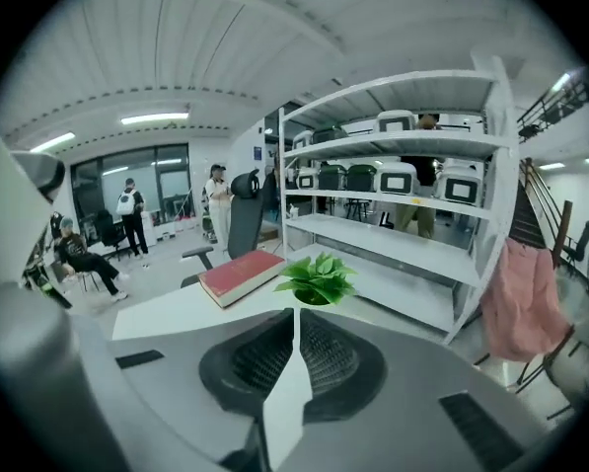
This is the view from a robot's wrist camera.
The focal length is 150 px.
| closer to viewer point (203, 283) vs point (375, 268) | Point (203, 283) |
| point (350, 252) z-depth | 1.98 metres |
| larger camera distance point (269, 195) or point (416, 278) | Point (269, 195) |
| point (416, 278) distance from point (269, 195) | 2.21 metres |
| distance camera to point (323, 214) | 2.14 metres |
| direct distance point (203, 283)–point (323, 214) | 1.91 metres |
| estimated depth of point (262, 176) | 4.95 metres |
